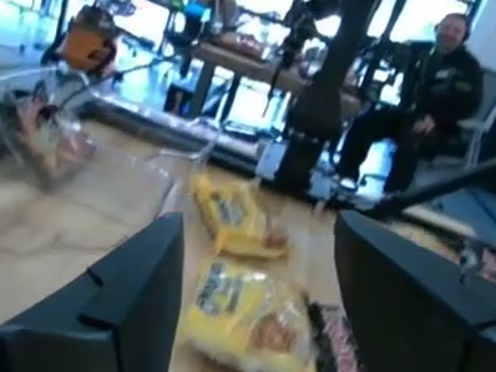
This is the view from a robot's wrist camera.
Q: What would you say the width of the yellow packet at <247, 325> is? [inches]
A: 4.0 in
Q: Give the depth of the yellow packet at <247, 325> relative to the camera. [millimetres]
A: 380 mm
